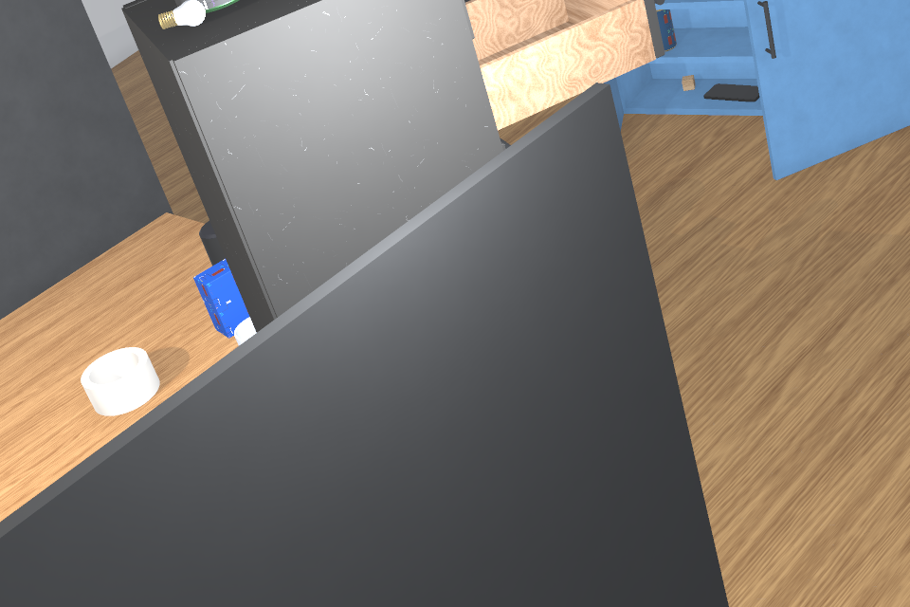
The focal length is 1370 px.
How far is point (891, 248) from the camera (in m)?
2.917
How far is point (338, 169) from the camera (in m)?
1.488
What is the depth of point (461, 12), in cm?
147.3
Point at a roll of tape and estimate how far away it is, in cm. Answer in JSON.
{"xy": [120, 381], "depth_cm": 195.3}
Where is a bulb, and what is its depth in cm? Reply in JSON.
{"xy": [183, 15], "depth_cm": 143.4}
